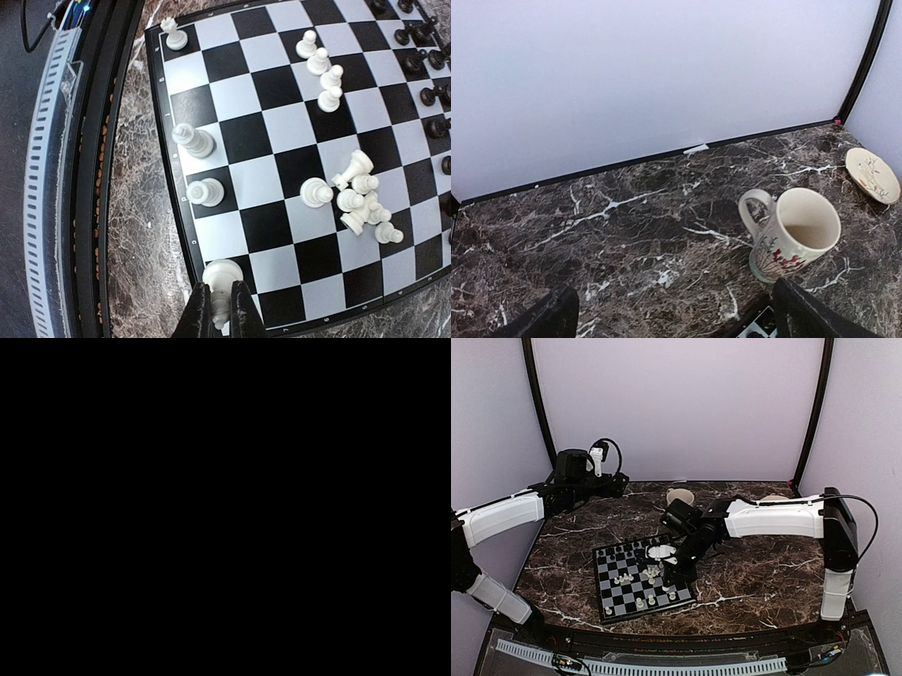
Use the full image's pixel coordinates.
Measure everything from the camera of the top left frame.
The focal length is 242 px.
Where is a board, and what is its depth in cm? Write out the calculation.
Position in the image: (282, 134)
Edges: (284, 106), (294, 149)
Apparent span = sqrt((294 - 284)**2 + (149 - 106)**2) = 44 px
True span ~ 3.1 cm
Distance = focal length * true span / apparent span = 242 * 3.1 / 44 = 17.1 cm
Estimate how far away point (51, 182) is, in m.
0.206
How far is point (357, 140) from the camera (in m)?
0.152
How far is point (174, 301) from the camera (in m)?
0.181
